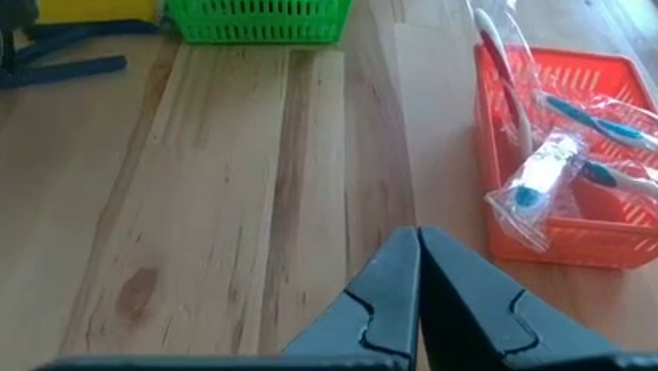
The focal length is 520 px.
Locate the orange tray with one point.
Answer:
[580, 213]

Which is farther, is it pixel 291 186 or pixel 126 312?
pixel 291 186

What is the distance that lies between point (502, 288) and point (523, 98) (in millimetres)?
277

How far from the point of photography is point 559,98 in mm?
339

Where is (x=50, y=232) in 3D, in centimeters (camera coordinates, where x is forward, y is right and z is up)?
(30.7, -15.7, -2.6)

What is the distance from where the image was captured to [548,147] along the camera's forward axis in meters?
0.272

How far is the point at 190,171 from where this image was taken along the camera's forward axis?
0.339m

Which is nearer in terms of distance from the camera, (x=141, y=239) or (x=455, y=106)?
(x=141, y=239)

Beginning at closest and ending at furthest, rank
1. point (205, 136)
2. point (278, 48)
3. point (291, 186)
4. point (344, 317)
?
point (344, 317) < point (291, 186) < point (205, 136) < point (278, 48)

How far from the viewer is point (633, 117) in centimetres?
30.0

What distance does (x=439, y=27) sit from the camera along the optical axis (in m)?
0.458

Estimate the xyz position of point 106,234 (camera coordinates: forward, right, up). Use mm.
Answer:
(307, -126, -27)

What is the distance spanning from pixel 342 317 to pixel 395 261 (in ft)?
0.068

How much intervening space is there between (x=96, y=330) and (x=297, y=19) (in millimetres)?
261

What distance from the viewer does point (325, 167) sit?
345 millimetres

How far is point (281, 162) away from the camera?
13.66 inches

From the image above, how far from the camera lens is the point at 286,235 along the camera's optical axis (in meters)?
0.310

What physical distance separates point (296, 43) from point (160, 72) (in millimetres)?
110
